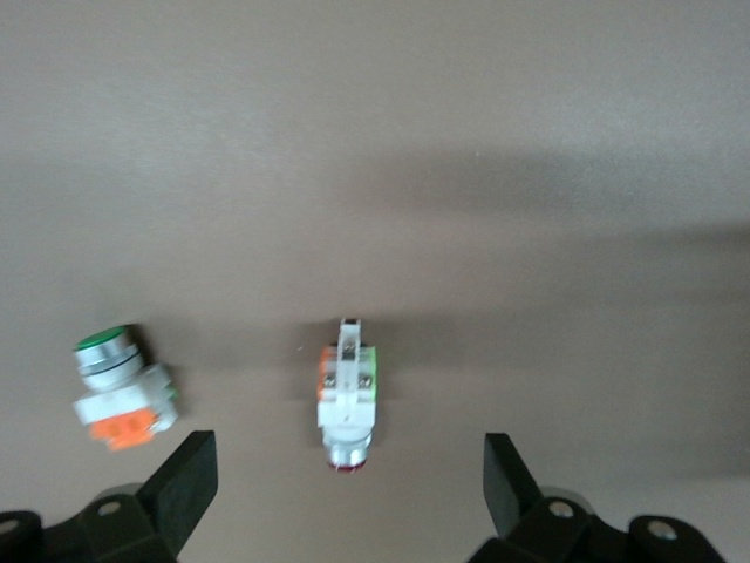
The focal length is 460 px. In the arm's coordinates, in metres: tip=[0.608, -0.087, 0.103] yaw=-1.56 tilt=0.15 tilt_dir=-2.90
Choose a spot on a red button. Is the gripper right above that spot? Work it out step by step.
Red button: pixel (348, 399)
Where the gripper would land: (353, 375)
Error right in the picture ~ -0.003 m
Error up in the picture ~ -0.013 m
Picture right, in the arm's axes = (cos(yaw), sin(yaw)) = (cos(-1.56), sin(-1.56)) = (0.011, -1.000)
Picture up, in the arm's axes = (-sin(yaw), cos(yaw)) = (1.000, 0.011)
Move = error right * picture right + error up * picture up = -0.003 * (0.011, -1.000) + (-0.013) * (1.000, 0.011) = (-0.013, 0.003) m
Goal = tip + move = (0.608, -0.087) + (-0.013, 0.003) = (0.595, -0.084) m
Distance to move = sqrt((-0.013)**2 + 0.003**2) = 0.013 m
Lined up (within 0.02 m)? 0.013 < 0.02, so yes
